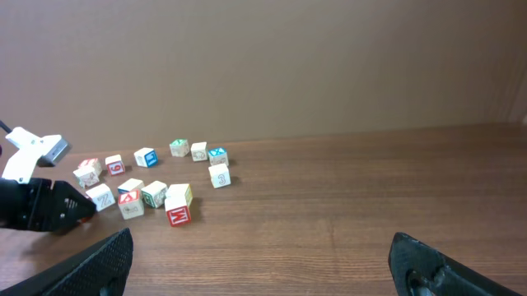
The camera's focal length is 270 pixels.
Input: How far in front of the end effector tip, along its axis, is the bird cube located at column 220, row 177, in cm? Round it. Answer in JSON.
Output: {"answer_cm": 32}
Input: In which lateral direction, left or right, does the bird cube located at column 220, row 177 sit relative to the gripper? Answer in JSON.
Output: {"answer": "left"}
